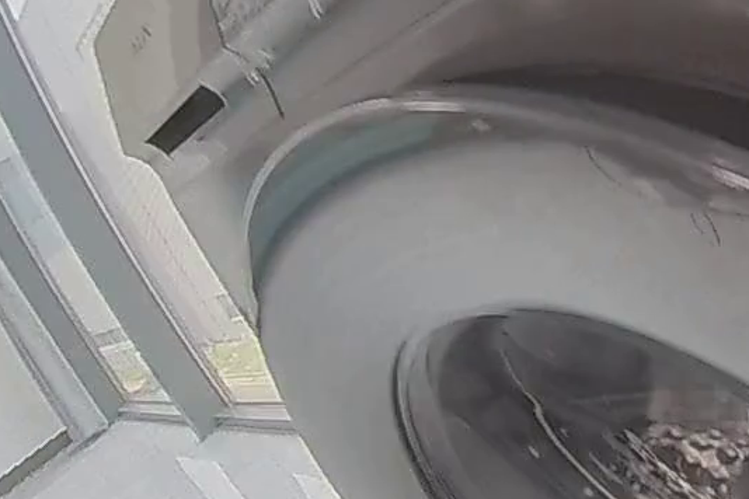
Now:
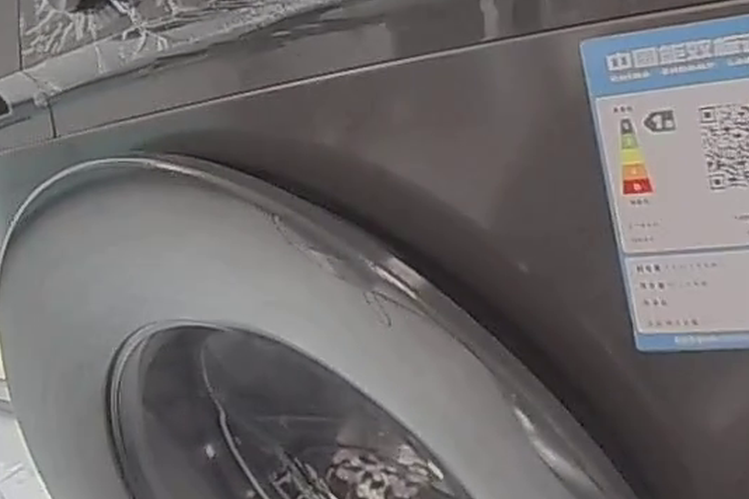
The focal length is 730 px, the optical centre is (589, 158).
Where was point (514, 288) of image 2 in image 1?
out of view
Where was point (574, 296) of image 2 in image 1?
out of view
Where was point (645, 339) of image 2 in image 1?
out of view
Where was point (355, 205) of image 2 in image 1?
[703, 78]
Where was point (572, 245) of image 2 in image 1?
out of view
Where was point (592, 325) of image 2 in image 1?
out of view
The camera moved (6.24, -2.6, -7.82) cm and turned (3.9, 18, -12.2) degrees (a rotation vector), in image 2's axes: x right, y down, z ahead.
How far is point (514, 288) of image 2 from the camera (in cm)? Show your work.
Match in image 1: out of view, so can't triangulate
Depth by eye ≈ 26.2 cm
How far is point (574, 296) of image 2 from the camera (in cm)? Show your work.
Match in image 1: out of view, so can't triangulate
Depth by eye ≈ 25.4 cm
